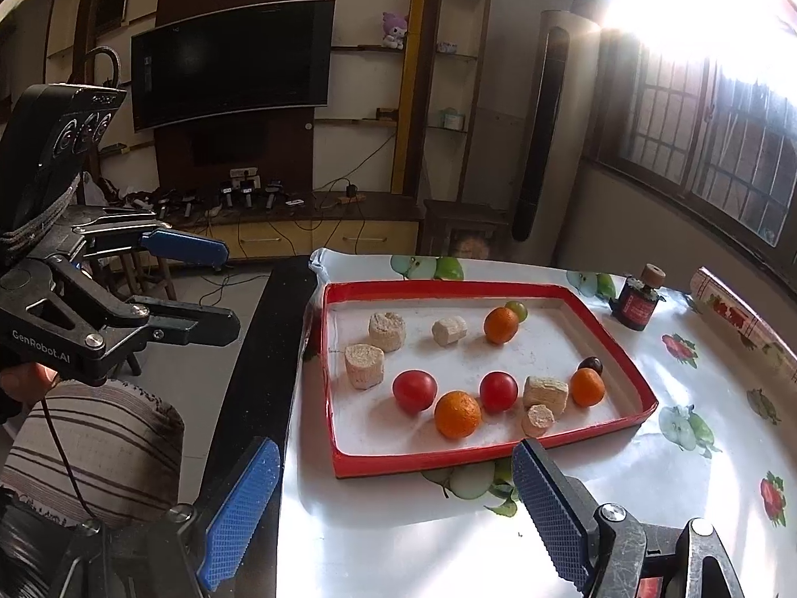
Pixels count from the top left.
On the horizontal interval spanning the centers of the cork lid and the beige chunk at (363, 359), which end, right or left, is the beige chunk at?
Left.
Panning which way, left or right, would be sensible if you want the cork lid centred in the shot?
Right.
